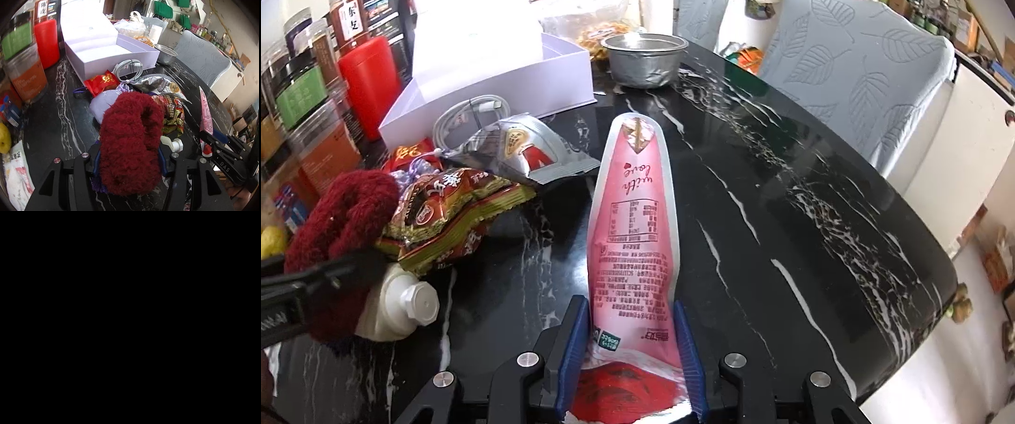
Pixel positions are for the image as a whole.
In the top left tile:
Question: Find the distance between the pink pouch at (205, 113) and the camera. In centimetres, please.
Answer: 16.1 centimetres from the camera.

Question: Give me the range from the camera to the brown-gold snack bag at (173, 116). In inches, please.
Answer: Around 5.0 inches.

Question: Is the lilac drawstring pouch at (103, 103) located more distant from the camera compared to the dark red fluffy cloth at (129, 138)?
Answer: Yes

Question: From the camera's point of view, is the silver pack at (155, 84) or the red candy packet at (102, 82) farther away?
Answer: My answer is the silver pack.

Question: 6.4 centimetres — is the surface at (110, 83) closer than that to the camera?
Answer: No

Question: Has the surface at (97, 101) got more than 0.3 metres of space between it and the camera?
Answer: No

